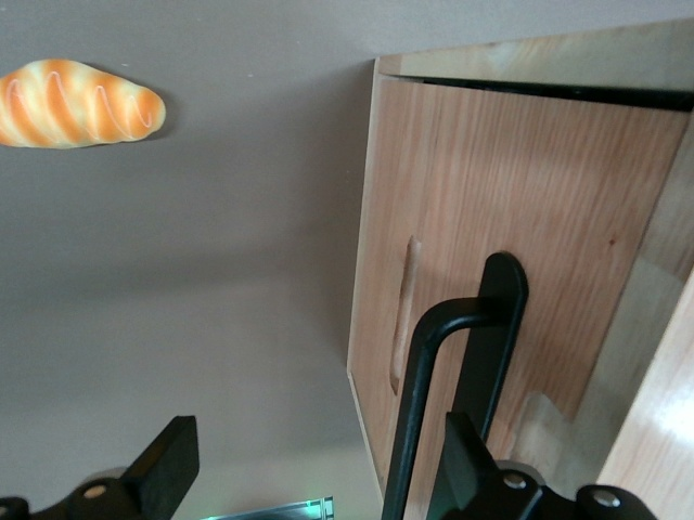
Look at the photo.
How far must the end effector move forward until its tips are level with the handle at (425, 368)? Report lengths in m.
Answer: 0.009 metres
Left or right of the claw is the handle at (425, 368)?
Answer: right
